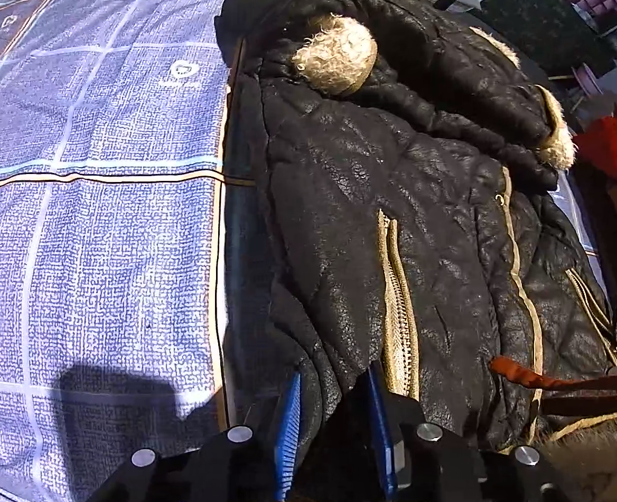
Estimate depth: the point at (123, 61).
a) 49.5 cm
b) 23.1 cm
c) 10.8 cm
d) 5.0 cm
b)
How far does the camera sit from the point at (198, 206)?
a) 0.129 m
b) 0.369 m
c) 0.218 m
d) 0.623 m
c)
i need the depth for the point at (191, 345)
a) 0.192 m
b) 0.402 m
a)
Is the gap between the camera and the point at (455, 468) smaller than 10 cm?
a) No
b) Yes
b)
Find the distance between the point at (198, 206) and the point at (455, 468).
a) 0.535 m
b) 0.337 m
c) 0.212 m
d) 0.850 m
c)
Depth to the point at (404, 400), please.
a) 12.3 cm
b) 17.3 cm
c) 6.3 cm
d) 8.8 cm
d)
